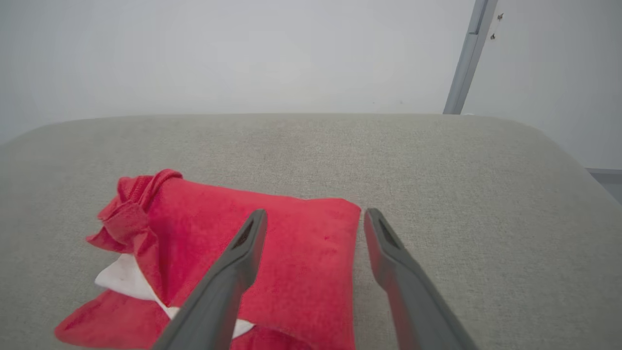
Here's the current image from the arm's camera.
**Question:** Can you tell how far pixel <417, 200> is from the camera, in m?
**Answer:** approximately 0.256 meters

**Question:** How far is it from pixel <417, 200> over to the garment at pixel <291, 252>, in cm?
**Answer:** approximately 14.9 centimeters

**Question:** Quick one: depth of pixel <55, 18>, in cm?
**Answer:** approximately 52.9 centimeters

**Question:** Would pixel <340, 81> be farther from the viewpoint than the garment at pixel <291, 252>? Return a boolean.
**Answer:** true

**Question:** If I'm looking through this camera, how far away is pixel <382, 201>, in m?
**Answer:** approximately 0.256 meters

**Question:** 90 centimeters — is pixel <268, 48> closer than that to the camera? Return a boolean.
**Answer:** true

